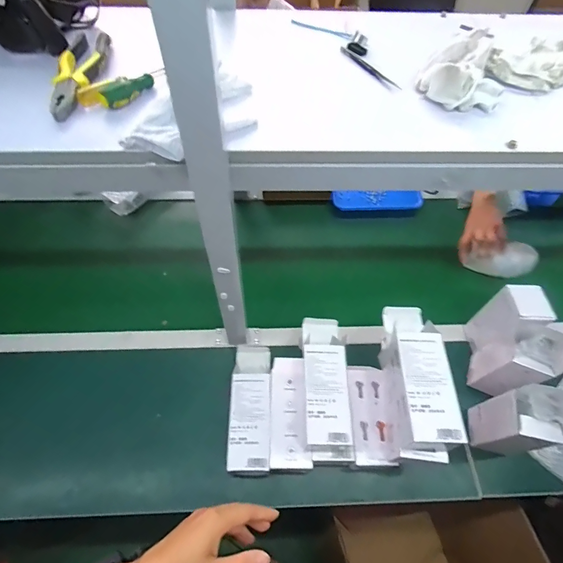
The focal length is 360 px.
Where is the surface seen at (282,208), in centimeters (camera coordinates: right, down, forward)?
(0.4, -21.4, 105.2)

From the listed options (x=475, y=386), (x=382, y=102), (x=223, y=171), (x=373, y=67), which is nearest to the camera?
(x=223, y=171)

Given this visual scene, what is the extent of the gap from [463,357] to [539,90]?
0.514 m

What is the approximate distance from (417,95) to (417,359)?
37.8cm

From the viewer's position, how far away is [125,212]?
944 mm

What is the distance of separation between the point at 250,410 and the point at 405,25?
0.707 m

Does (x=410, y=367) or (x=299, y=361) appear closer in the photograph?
(x=410, y=367)

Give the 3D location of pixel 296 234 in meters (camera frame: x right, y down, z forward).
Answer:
(0.044, -0.142, 1.092)

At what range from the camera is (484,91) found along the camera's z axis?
0.470 metres

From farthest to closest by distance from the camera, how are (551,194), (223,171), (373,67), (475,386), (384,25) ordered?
1. (551,194)
2. (475,386)
3. (384,25)
4. (373,67)
5. (223,171)

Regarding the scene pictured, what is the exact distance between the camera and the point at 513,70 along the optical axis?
0.501 metres

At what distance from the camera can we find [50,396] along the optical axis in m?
0.769

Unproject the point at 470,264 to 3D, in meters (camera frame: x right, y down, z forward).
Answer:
(0.441, -0.038, 0.835)

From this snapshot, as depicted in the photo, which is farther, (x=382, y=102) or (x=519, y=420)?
(x=519, y=420)

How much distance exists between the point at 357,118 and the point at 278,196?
58.0cm

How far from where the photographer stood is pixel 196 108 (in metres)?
0.316

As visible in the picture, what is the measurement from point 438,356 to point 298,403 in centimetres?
25.6

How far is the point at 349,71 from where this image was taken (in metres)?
0.511

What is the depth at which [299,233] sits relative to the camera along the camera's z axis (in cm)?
109.1

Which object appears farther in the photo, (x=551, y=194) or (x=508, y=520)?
(x=551, y=194)

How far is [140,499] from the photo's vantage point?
0.700 meters

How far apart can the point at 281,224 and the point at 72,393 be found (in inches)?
26.96

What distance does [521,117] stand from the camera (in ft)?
1.487
